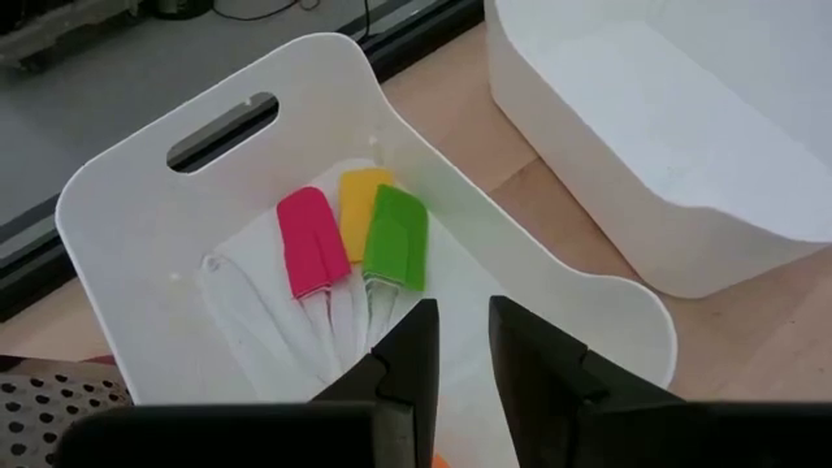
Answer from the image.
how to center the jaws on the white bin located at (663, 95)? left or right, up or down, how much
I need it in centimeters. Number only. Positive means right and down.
13.6, -5.0

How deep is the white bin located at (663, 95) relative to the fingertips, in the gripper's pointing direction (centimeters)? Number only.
17.0

